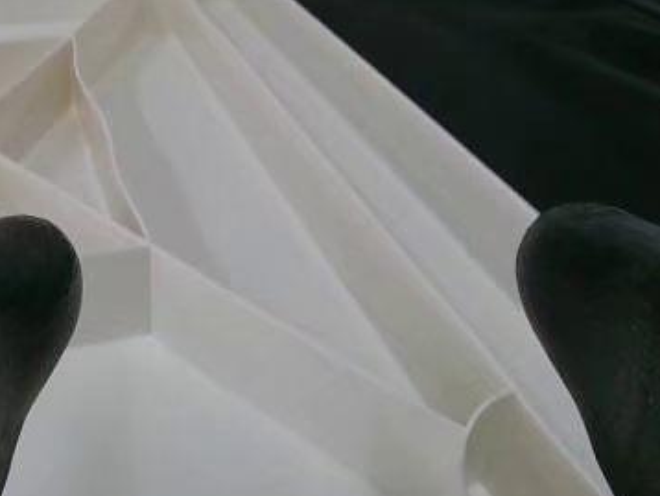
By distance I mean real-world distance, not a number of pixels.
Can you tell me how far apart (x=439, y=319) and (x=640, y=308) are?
0.120 metres

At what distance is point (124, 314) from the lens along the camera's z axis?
0.199m

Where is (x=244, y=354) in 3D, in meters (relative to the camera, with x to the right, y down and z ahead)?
(-0.022, 0.027, 0.189)

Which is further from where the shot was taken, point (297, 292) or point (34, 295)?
point (297, 292)

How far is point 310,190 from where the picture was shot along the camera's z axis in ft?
0.828

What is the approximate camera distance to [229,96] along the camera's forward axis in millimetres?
305

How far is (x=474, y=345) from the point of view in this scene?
188 mm

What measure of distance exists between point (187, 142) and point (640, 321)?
0.222 metres

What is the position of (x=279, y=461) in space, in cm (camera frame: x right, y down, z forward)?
(-1.2, 4.9, 17.7)

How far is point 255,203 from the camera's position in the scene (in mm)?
250

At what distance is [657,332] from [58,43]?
289 millimetres

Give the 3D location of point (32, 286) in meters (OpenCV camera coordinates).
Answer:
(-0.034, 0.005, 0.083)

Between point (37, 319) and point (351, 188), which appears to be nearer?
point (37, 319)

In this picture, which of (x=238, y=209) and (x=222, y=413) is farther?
(x=238, y=209)

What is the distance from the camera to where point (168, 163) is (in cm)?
26.7

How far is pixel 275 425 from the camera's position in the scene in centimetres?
18.3

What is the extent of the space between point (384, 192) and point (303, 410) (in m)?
0.099

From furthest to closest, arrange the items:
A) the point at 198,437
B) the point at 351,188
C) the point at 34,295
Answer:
the point at 351,188
the point at 198,437
the point at 34,295

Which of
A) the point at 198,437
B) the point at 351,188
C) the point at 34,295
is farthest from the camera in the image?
the point at 351,188

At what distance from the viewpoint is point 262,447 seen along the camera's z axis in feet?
0.587

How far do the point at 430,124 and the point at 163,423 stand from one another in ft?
0.469

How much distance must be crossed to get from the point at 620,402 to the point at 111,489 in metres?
0.119

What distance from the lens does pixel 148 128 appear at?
0.937ft
